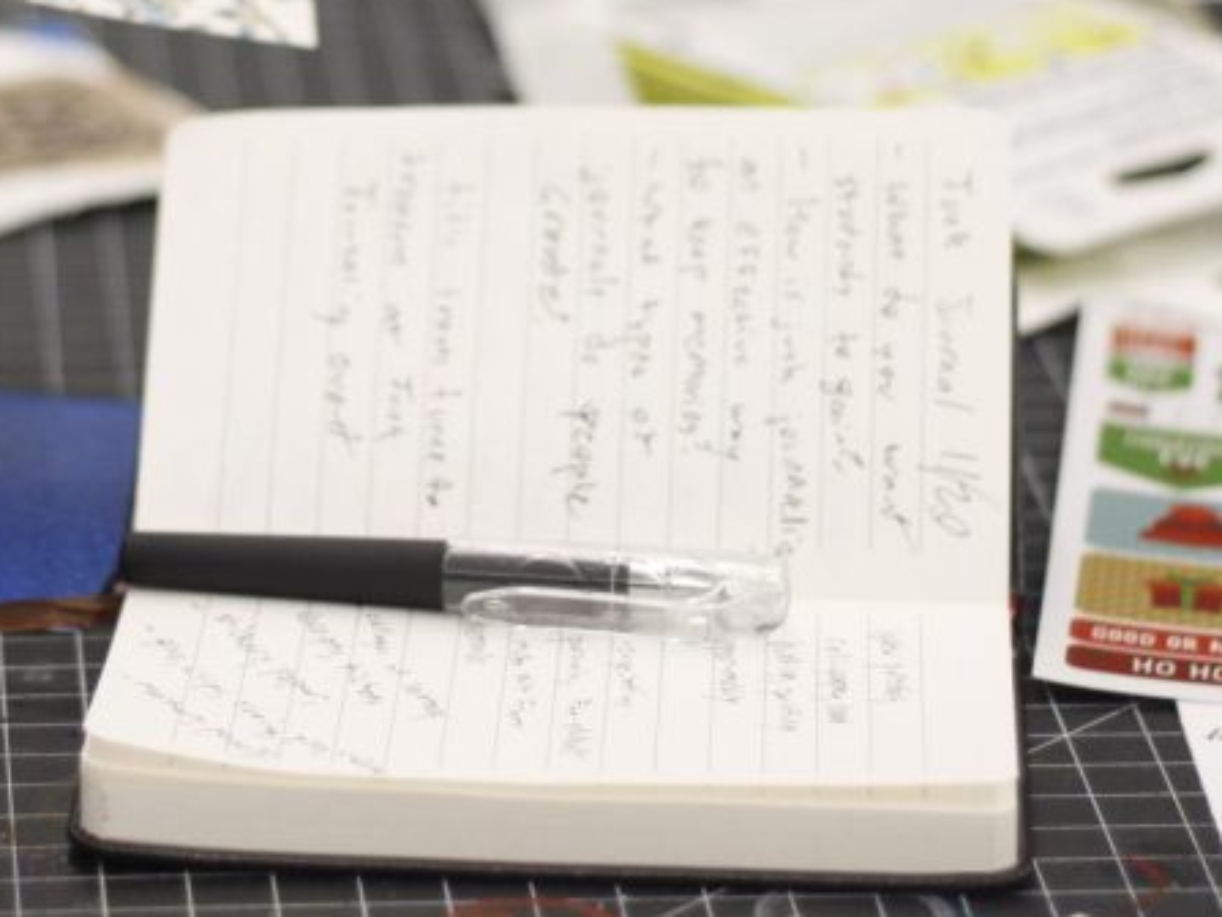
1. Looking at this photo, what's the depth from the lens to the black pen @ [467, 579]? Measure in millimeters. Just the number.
1056
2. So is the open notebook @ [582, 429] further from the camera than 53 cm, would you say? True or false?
true
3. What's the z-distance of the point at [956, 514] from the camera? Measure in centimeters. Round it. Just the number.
106
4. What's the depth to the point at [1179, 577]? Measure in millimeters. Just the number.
1101
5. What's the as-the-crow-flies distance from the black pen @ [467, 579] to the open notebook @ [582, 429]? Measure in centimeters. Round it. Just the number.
4
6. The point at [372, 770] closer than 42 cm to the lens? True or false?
false
